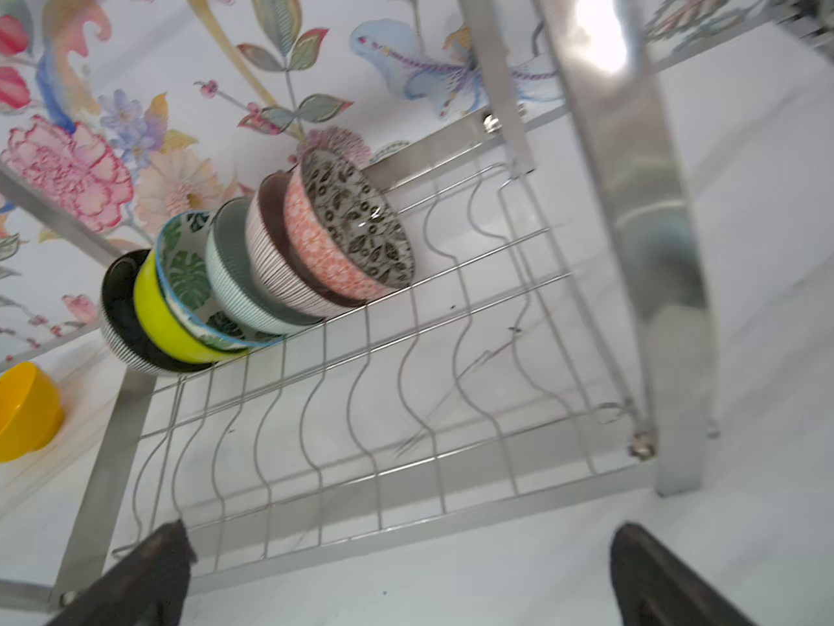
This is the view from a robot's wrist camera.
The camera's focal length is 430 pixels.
Operator: Would you need to slide right to line up with the pinkish bowl at (326, 249)?
Robot: no
Operator: How far does the TCP still need to travel forward to reach the level of the pinkish bowl at (326, 249) in centimeters? Say it as you would aloud.
Robot: twenty centimetres
